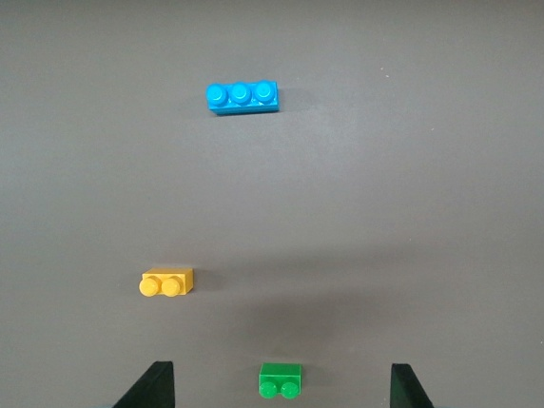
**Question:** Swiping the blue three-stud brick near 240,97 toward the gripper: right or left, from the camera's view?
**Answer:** Right

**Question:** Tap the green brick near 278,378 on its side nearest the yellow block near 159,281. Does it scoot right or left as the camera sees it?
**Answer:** Right

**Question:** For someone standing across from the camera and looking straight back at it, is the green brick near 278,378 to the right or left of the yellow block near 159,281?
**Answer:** Left

